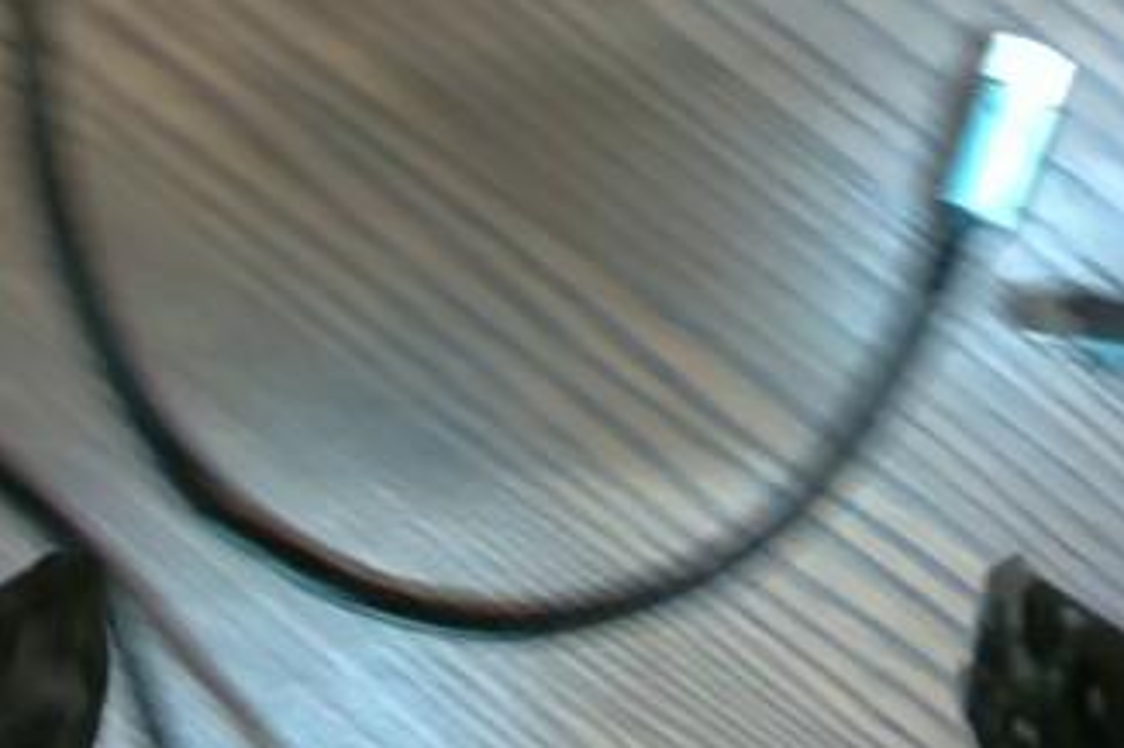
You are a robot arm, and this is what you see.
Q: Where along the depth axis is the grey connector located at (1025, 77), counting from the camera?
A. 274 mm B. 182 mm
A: B
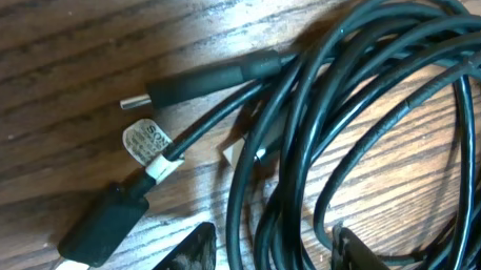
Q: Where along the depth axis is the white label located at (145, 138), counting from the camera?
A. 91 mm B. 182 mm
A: A
